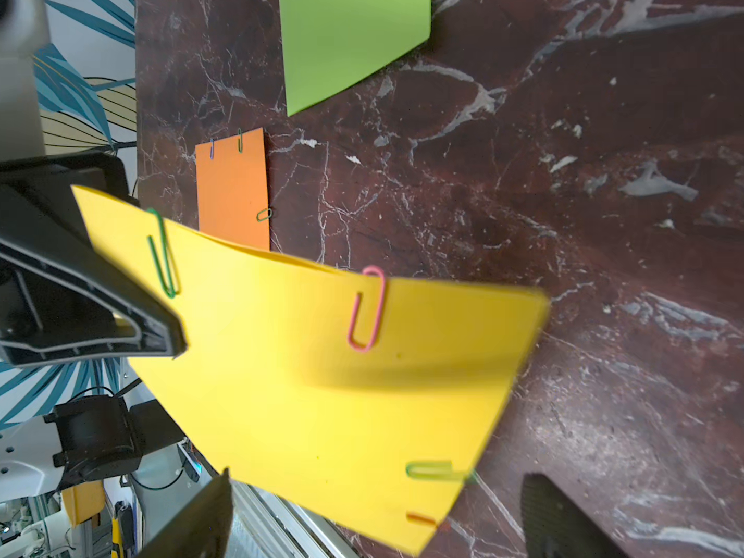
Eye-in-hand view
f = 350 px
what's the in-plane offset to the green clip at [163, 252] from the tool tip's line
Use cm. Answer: Left by 6.7 cm, then up by 4.9 cm
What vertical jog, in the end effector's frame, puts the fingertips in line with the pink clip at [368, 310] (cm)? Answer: Up by 4.1 cm
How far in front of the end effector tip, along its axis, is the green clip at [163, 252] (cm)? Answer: 4.0 cm
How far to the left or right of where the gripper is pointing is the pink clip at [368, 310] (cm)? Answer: Left by 0.3 cm
